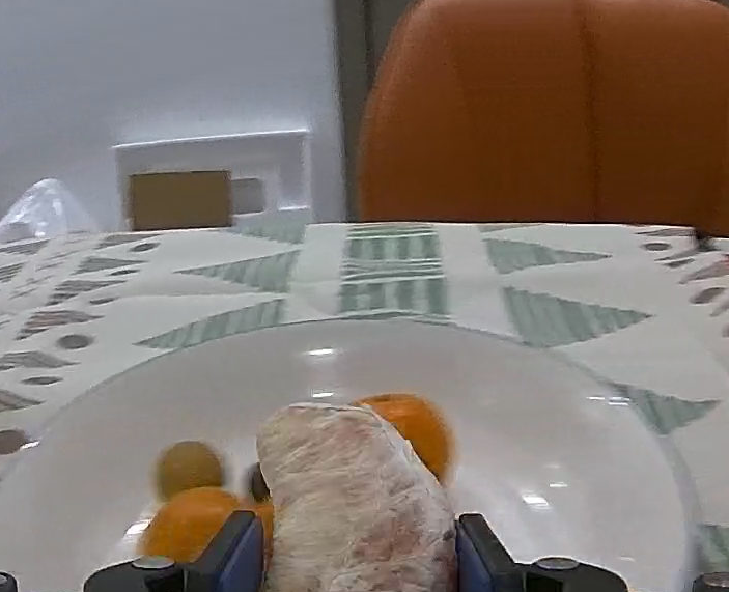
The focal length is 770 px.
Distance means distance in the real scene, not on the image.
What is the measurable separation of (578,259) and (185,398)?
26.4cm

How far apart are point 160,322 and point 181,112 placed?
1.43 meters

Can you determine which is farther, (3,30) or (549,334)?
(3,30)

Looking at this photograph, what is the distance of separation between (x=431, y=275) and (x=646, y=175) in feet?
1.36

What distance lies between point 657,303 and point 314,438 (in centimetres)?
28.4

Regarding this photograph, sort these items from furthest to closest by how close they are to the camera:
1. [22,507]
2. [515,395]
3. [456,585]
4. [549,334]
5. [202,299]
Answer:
[202,299] > [549,334] > [515,395] > [22,507] > [456,585]

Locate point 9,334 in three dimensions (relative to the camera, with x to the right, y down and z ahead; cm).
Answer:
(-19.6, 1.9, 39.6)

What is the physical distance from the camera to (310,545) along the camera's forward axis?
0.418ft

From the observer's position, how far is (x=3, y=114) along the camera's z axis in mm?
1746

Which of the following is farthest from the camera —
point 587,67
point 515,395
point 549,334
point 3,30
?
point 3,30

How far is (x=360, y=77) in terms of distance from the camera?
165.2cm

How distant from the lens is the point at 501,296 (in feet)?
1.32

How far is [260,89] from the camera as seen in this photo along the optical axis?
5.521 feet

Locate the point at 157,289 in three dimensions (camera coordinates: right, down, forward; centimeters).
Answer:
(-11.9, -0.4, 43.5)

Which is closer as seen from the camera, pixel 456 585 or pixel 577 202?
pixel 456 585

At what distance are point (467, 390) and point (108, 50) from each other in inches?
64.79

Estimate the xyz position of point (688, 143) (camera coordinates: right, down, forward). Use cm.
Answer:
(32.5, -15.7, 72.4)

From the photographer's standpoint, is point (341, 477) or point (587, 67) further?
point (587, 67)

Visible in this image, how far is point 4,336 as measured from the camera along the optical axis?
1.303ft

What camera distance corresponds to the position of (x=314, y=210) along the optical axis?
1773mm

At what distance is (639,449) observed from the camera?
22.1 cm

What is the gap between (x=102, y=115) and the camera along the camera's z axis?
1.73 m

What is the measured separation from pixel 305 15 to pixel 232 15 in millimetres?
162
